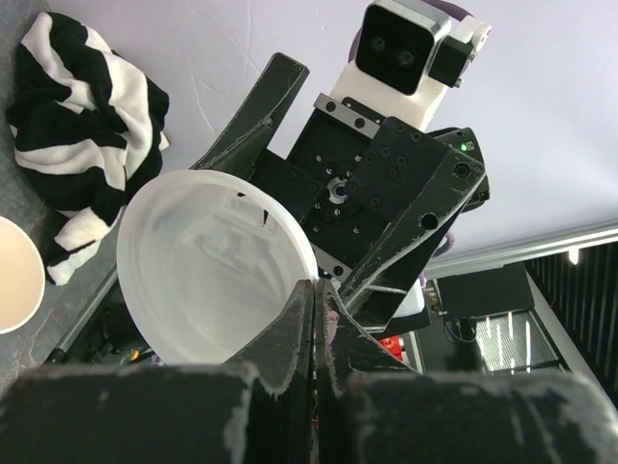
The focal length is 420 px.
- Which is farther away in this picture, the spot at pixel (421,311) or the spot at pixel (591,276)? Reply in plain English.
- It would be the spot at pixel (591,276).
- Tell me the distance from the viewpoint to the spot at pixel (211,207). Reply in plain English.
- Around 16.0 cm.
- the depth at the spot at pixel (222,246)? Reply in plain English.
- 16.4 cm.
